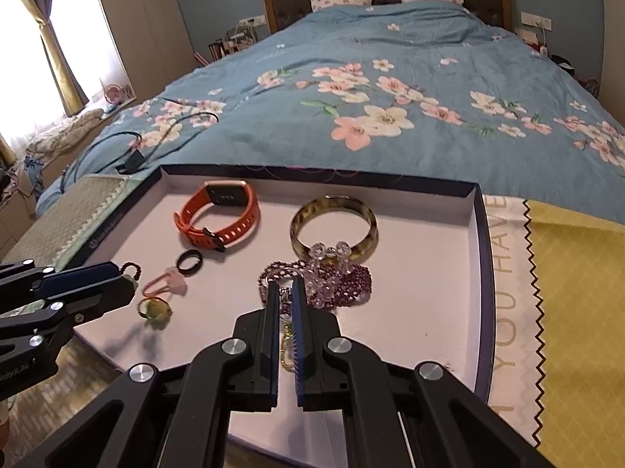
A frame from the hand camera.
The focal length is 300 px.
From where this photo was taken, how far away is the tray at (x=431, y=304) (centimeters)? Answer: Approx. 15.2 cm
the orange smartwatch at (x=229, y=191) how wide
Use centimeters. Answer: Approx. 6.6 cm
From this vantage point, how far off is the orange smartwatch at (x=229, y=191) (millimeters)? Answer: Approx. 245 mm
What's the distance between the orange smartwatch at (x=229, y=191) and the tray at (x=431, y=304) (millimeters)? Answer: Approx. 177 mm
